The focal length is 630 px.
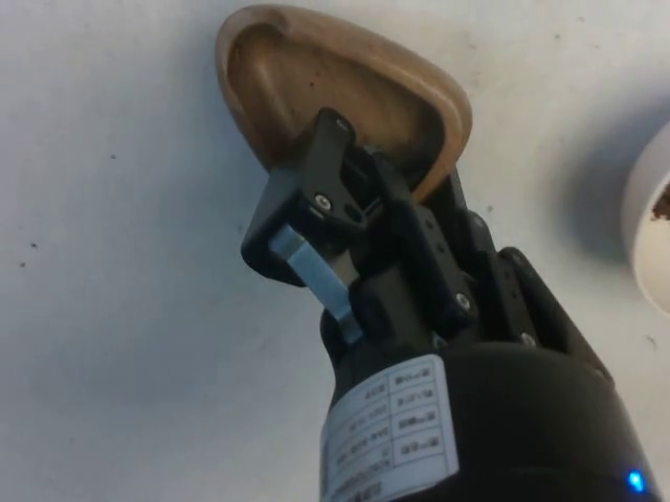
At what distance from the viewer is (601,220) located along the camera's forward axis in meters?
0.330

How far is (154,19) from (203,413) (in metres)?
0.244

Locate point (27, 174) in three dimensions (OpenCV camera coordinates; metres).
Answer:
(-0.147, -0.042, 0.306)

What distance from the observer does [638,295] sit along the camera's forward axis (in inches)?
14.20

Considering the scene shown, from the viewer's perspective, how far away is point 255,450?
1.419 feet

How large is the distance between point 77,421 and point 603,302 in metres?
0.330

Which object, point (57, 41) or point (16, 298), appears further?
point (16, 298)

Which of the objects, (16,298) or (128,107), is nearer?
(128,107)

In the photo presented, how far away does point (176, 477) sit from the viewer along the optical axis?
447 millimetres

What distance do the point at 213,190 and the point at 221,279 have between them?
5.5 centimetres

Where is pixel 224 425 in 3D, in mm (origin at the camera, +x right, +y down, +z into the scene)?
(-73, 106, 416)

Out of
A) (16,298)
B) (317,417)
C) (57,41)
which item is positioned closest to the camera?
(57,41)

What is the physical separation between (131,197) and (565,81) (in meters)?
0.211

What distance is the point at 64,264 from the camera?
33.7cm

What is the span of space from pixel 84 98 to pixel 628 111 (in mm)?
246

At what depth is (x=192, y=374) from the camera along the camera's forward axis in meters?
0.388

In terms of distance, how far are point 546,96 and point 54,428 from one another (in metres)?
0.353

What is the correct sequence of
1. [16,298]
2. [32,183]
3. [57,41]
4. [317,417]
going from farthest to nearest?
[317,417] → [16,298] → [32,183] → [57,41]

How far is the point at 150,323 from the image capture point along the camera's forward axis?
363 mm

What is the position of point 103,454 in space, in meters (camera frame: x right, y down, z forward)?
(-0.157, 0.129, 0.431)

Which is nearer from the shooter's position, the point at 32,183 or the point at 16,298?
the point at 32,183

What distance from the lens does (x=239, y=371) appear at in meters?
0.388

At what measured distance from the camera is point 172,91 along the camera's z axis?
284mm
